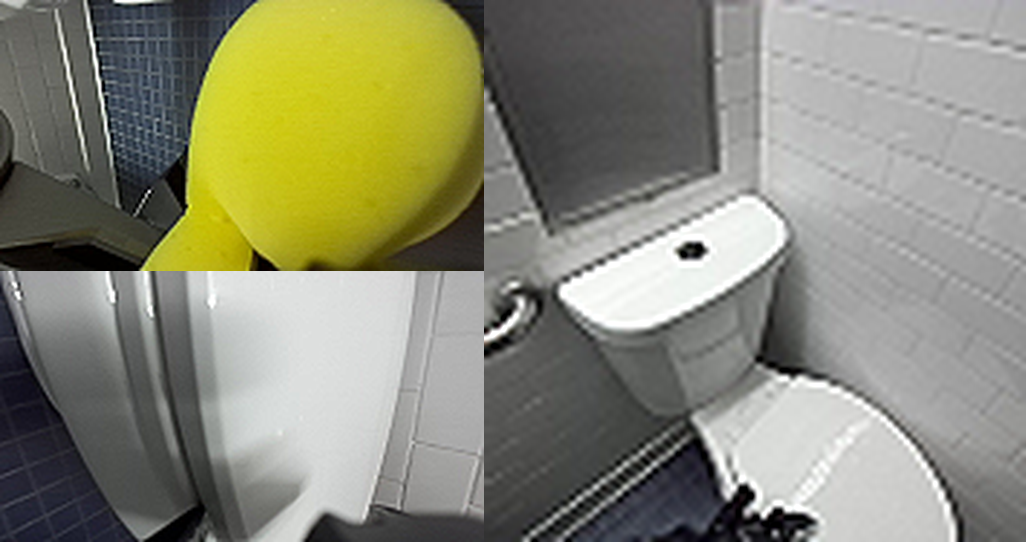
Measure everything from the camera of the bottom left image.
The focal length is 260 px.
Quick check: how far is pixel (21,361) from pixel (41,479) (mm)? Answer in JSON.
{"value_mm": 204}

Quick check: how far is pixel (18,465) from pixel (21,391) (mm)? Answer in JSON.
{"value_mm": 124}

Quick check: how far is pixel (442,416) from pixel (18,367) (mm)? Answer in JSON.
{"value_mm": 650}

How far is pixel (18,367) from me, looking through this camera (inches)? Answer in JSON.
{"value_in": 16.2}

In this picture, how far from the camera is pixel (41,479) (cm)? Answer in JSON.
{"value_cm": 45.1}

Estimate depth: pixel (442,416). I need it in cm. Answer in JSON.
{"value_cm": 36.8}

